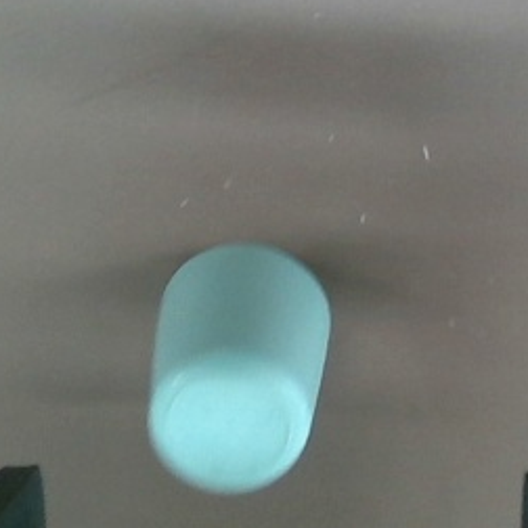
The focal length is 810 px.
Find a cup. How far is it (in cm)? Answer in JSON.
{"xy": [235, 367], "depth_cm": 27.4}
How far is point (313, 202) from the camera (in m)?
0.35
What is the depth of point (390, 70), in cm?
33.4
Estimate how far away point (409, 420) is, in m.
0.38
